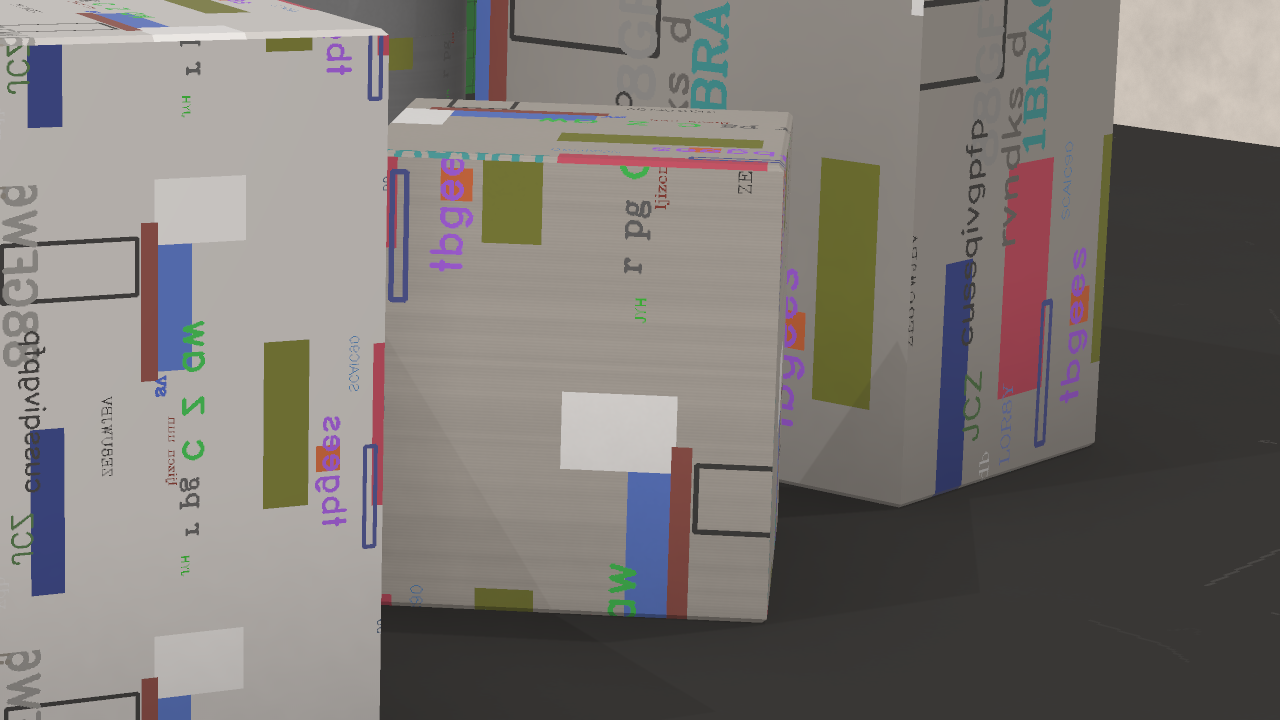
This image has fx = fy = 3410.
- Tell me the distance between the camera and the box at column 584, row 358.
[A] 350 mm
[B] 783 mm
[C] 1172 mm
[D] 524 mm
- [D] 524 mm
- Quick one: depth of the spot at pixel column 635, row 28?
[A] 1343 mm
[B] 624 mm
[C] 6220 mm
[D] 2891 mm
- [B] 624 mm
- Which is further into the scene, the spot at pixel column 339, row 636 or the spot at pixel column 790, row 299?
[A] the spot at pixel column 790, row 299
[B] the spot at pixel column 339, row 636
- [A] the spot at pixel column 790, row 299
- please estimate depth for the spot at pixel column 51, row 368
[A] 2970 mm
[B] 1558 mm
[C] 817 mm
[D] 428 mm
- [D] 428 mm
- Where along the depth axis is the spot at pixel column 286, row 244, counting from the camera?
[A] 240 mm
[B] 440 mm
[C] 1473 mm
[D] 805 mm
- [B] 440 mm
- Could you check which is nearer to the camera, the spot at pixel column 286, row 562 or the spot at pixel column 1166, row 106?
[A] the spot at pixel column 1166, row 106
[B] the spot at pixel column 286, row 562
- [B] the spot at pixel column 286, row 562
